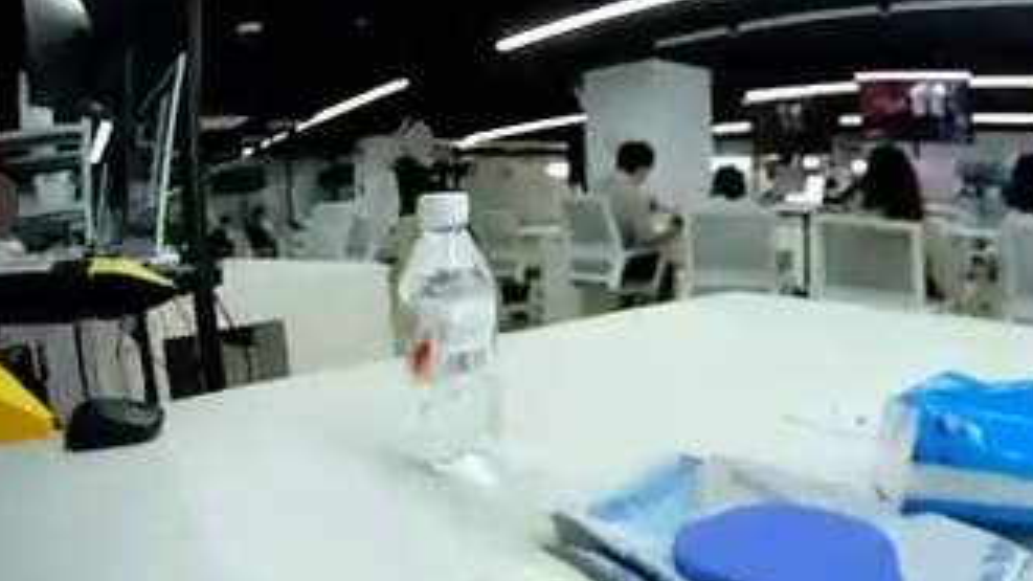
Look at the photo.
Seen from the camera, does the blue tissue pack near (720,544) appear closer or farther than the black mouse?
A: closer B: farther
A
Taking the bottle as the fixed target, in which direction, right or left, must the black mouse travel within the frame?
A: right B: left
A
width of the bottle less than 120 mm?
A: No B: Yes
B
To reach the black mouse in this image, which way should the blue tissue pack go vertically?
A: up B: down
A
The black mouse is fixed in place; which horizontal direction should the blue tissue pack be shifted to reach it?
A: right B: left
B
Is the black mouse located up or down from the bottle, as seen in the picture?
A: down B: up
A
